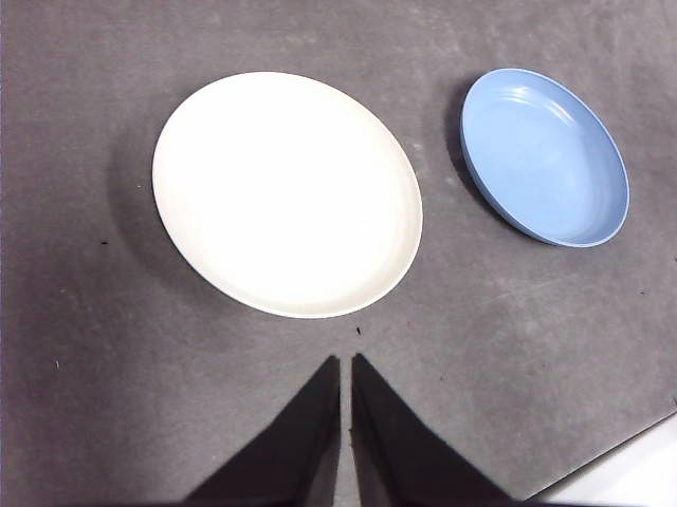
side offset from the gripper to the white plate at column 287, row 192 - left: 4.7 centimetres
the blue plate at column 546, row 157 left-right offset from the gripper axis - right: 20.6 centimetres
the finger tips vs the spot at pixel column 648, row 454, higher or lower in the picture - higher
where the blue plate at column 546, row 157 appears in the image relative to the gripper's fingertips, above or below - above
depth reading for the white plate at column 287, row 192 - 37.1 centimetres
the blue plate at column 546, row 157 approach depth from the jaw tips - 39.7 centimetres
